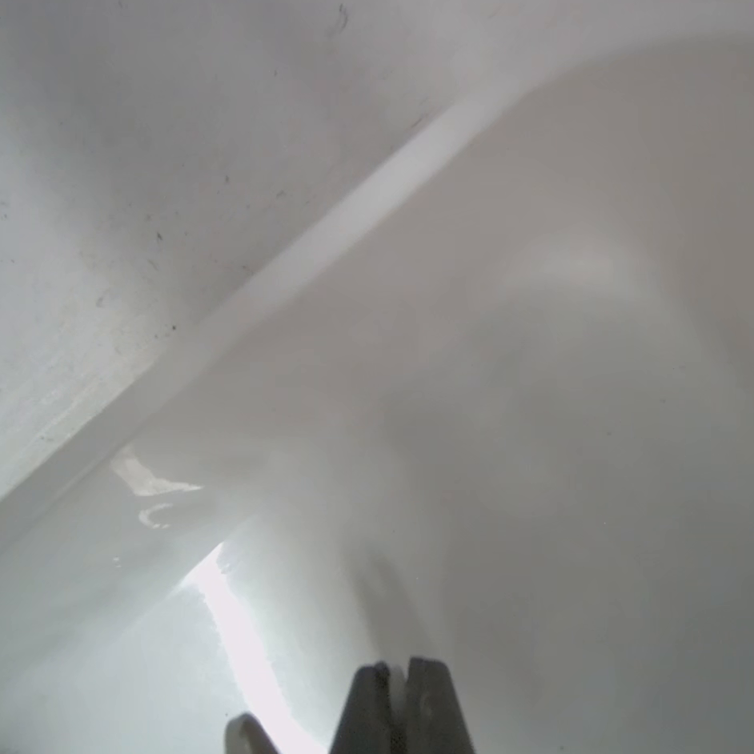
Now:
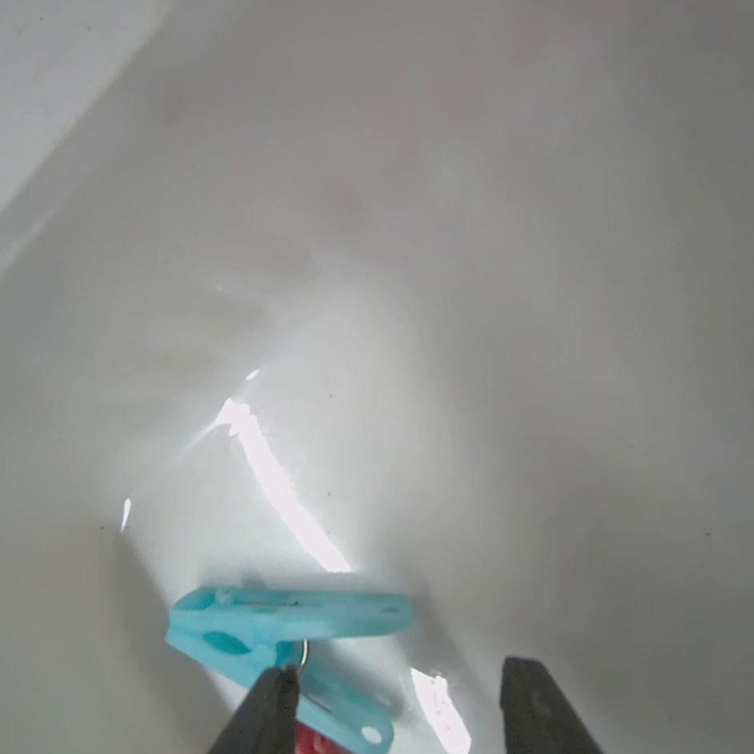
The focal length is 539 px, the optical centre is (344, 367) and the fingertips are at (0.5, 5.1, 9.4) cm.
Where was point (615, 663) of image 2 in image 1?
out of view
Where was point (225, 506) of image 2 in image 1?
[124, 725]
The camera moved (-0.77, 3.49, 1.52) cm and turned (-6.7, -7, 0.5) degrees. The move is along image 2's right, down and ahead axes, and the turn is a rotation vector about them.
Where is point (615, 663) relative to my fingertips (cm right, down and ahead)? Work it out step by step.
Same point in image 1: out of view, so can't triangulate
Depth by eye ≈ 11.6 cm
Right of the camera ≈ 5.8 cm
Down from the camera ≈ 5.9 cm
From the fingertips = (right, down, depth) - fingertips = (5.8, 5.9, 11.6) - (0.5, 5.1, 9.4) = (5.3, 0.8, 2.2) cm
Between the fingers? no
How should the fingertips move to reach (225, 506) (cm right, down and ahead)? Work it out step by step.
Same point in image 1: (124, 725)
Lens distortion: small, but non-square pixels can throw off triangulation
Depth by eye ≈ 13.2 cm
Right of the camera ≈ -2.9 cm
Down from the camera ≈ 3.2 cm
From the fingertips = (right, down, depth) - fingertips = (-2.9, 3.2, 13.2) - (0.5, 5.1, 9.4) = (-3.4, -1.9, 3.8) cm
Between the fingers? no
